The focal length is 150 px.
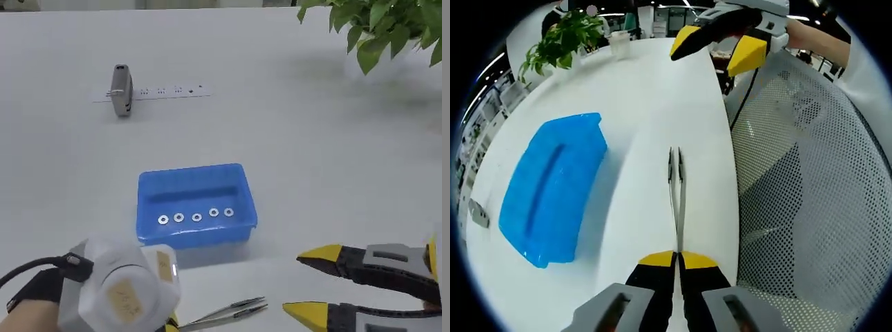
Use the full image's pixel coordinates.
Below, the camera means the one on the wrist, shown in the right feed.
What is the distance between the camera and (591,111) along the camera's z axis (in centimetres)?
22.0

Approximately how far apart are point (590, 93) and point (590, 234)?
1.098 ft

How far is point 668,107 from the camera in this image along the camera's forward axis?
0.223 metres

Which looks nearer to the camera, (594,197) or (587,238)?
(587,238)

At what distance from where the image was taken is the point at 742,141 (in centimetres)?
20.7

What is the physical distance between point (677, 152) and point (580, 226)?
0.471ft

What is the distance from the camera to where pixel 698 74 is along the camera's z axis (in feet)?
1.021

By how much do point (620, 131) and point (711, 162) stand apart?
13.5 cm

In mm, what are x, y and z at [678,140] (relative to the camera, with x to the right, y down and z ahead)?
(-2, -52, 186)

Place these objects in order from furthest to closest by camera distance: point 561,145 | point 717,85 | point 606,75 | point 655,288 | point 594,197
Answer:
point 606,75
point 717,85
point 561,145
point 594,197
point 655,288

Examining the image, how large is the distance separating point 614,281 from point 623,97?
0.301m

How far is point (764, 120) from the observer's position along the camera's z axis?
0.571ft

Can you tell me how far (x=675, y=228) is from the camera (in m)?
0.134

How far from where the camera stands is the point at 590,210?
13.5 cm

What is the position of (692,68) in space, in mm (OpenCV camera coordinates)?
(40, -338, 342)

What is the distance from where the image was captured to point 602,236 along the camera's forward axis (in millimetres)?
124

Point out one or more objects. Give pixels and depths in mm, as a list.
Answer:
- tweezers (681, 198): 148 mm

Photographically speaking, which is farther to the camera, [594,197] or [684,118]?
[684,118]
